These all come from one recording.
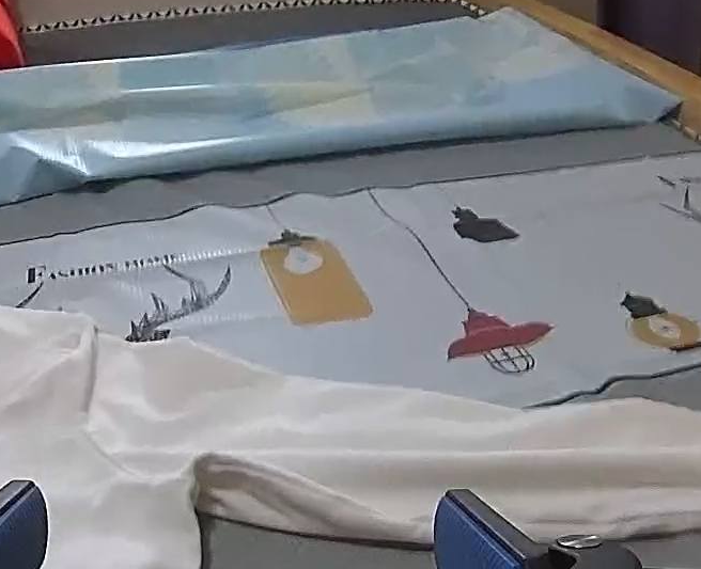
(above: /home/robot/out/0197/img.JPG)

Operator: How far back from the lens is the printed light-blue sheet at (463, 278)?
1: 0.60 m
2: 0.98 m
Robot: 1
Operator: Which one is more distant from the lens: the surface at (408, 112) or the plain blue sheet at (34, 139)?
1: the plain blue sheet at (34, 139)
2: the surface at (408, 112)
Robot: 2
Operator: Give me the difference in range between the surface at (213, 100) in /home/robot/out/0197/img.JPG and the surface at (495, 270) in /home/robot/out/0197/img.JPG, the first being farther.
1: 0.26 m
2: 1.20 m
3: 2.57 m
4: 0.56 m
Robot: 1
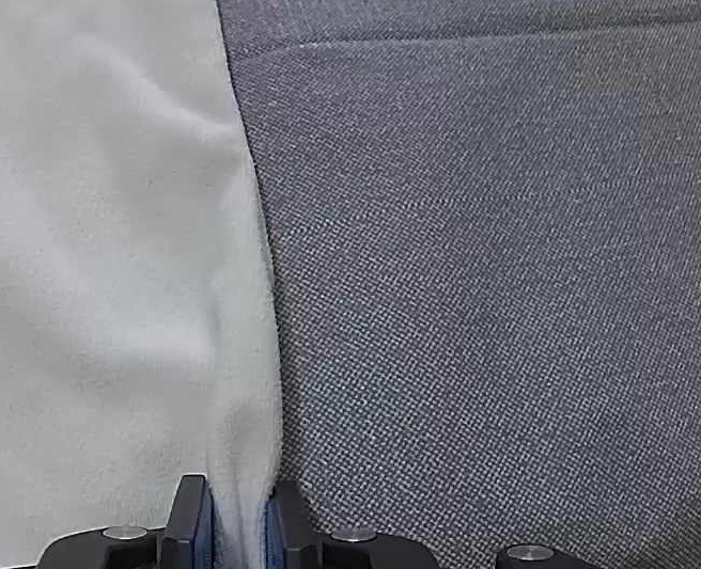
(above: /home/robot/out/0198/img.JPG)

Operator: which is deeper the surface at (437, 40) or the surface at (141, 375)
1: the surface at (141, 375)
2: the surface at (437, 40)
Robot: 2
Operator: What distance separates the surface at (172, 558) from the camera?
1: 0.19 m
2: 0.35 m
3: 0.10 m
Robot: 3
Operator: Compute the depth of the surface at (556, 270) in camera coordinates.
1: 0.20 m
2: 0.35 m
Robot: 1
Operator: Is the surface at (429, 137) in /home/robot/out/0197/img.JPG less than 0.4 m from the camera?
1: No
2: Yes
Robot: 1
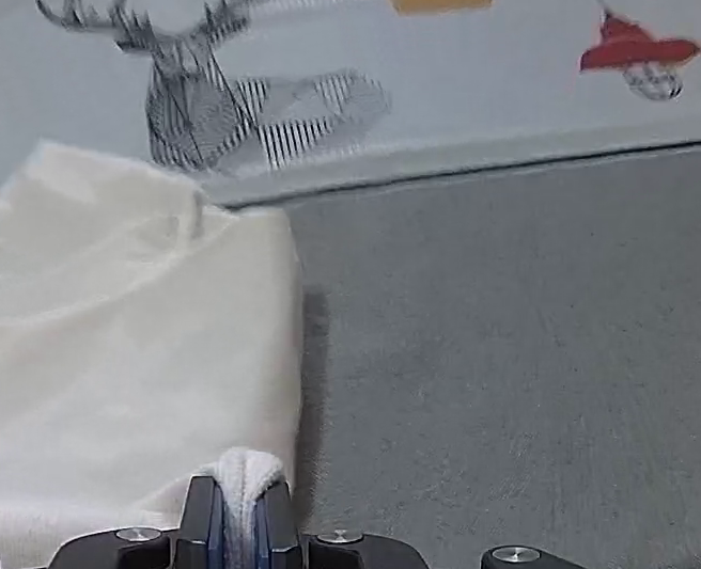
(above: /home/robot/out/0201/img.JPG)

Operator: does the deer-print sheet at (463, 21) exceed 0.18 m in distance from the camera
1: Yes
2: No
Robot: 1
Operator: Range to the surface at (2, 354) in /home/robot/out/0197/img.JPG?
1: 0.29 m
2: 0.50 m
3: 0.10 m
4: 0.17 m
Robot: 2
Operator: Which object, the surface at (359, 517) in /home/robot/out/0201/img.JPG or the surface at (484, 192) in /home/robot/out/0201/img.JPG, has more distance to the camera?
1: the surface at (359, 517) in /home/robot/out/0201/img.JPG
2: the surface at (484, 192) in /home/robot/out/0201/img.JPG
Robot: 2
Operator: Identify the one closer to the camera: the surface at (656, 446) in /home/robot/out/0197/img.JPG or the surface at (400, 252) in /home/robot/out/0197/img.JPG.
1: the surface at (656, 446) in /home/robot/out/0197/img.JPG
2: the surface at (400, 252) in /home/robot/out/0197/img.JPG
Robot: 1
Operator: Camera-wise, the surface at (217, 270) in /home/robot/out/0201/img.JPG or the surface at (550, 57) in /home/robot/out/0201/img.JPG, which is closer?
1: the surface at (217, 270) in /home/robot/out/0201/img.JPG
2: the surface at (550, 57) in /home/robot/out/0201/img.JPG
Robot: 1
